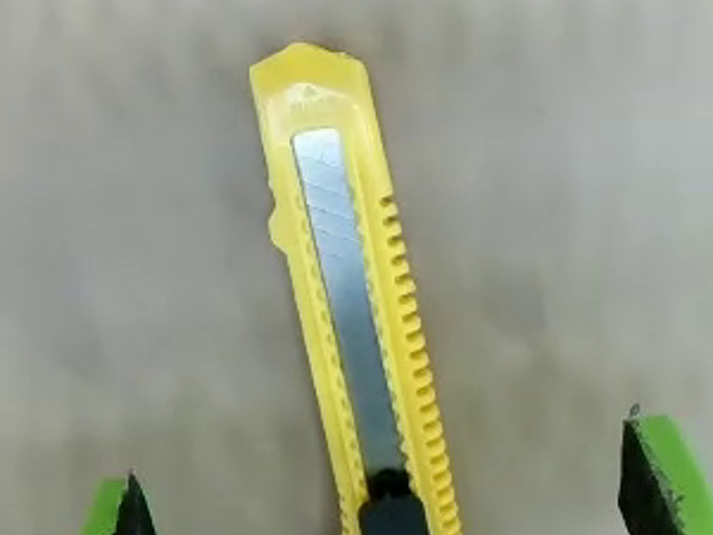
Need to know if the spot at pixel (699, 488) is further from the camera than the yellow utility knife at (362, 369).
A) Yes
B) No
B) No
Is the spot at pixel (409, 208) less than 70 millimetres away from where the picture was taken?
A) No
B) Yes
A) No
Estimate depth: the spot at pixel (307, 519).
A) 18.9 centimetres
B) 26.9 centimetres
A) 18.9 centimetres
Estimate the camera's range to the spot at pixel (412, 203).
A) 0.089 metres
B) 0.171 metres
B) 0.171 metres
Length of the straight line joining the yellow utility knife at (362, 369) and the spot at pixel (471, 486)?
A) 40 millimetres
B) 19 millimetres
A) 40 millimetres
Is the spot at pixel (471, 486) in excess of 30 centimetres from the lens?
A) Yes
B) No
B) No
